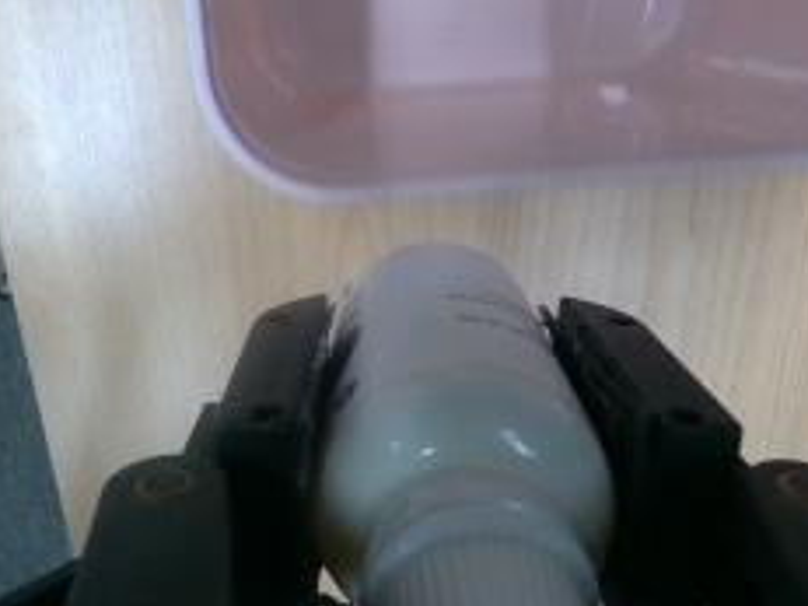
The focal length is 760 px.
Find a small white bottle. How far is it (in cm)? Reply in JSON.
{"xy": [463, 492], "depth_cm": 6.8}
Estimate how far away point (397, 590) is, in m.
0.065
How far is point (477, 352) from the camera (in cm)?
8.0
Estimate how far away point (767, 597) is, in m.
0.063
